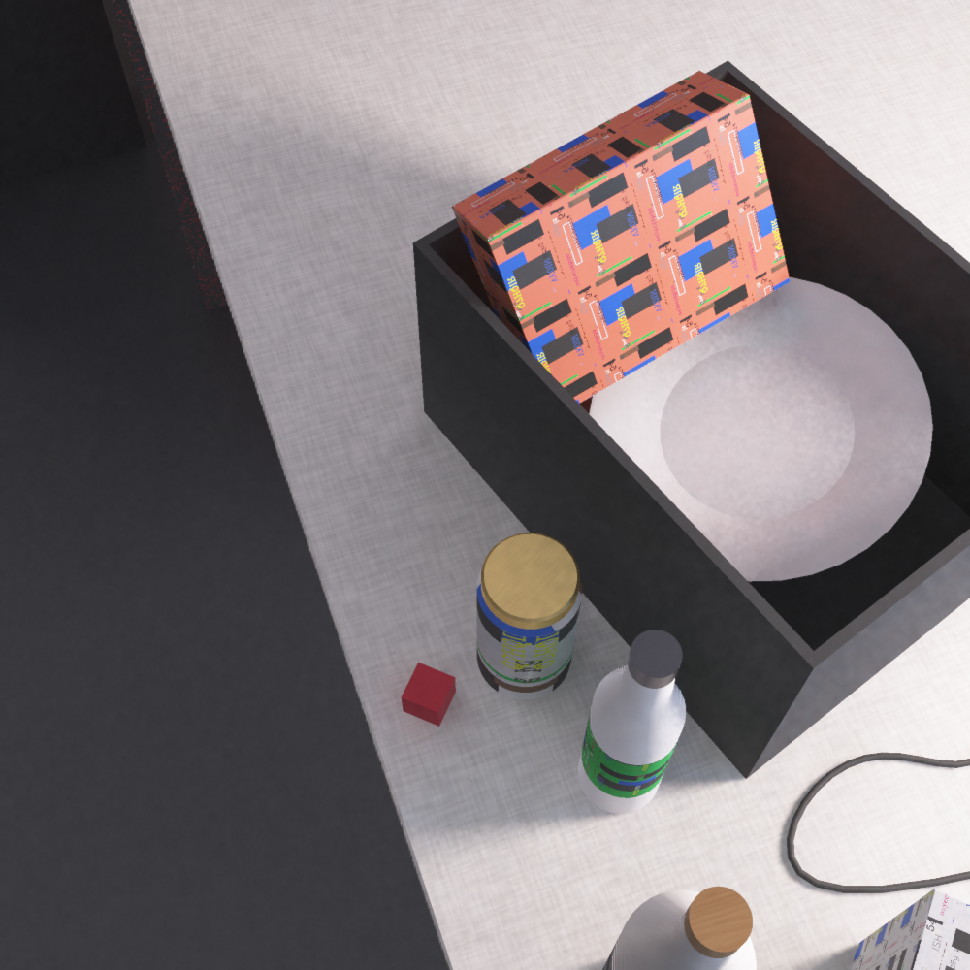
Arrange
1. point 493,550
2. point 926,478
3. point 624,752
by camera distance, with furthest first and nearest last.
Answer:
point 926,478, point 493,550, point 624,752

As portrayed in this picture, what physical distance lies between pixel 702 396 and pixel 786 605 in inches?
7.03

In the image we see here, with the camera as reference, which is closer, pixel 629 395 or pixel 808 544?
pixel 808 544

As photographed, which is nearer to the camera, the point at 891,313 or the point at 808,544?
the point at 808,544

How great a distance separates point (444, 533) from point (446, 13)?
0.606m

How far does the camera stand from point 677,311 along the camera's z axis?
94.0 centimetres

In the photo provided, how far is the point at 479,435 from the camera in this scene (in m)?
1.020

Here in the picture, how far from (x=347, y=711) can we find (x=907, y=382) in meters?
1.103

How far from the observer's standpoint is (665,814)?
93.7 centimetres

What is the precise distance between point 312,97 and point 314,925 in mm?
1048

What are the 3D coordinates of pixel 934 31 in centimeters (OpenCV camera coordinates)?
(46.2, -46.6, 133.6)

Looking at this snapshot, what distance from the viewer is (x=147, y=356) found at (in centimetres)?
214.5

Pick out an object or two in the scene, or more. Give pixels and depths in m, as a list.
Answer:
- box (630, 235): 0.890 m
- bottle (633, 726): 0.801 m

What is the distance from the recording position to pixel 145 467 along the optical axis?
2042 mm

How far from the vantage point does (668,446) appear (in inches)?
38.38

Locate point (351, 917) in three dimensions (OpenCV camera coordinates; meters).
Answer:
(-0.175, 0.568, 1.707)

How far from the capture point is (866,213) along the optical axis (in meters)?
0.957

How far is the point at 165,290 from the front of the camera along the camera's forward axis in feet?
7.260
